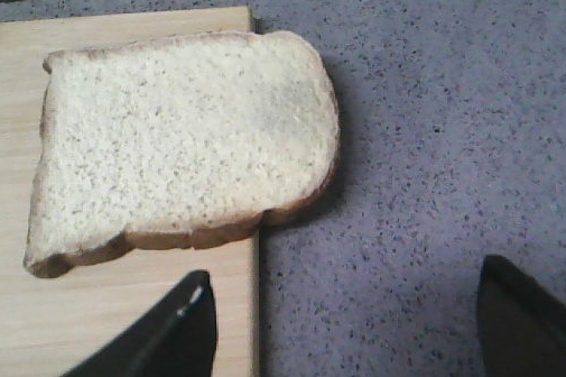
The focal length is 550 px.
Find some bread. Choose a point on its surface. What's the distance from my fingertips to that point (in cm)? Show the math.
Where the fingertips would meet: pixel (354, 305), depth ≈ 11.7 cm
Bread: pixel (183, 141), depth ≈ 25.9 cm
Forward = object depth − fingertip depth = 25.9 − 11.7 = 14.2 cm
Right of the fingertips ≈ -7.7 cm
Down from the fingertips ≈ -3.8 cm
Straight-line distance = √(forward² + right² + down²) = √(14.2² + (-7.7)² + (-3.8)²) = 16.6 cm
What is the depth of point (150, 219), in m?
0.242
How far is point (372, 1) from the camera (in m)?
0.339
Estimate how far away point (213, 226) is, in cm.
23.9
